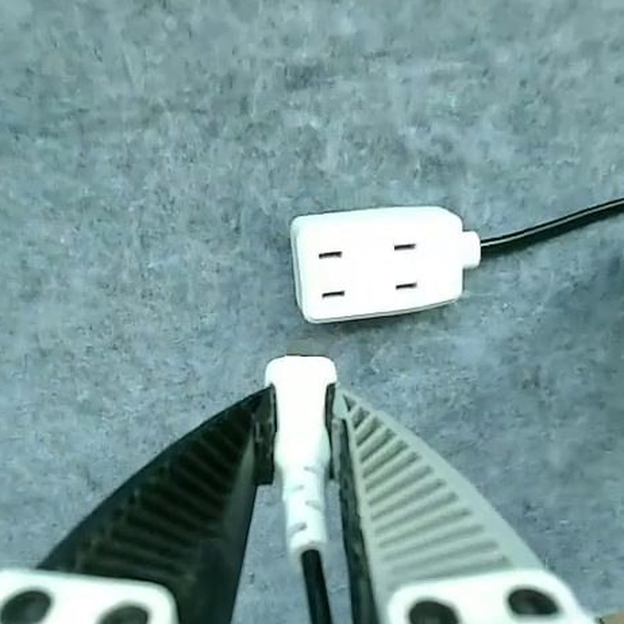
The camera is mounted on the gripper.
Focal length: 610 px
The estimated width of the white outlet socket is 3.3 cm.
At full length, the white outlet socket measures close to 6.0 cm.
The distance between the lens and the white two-prong plug is 13.6 cm.
From the viewpoint of this photo, the white outlet socket is 18.1 cm away.
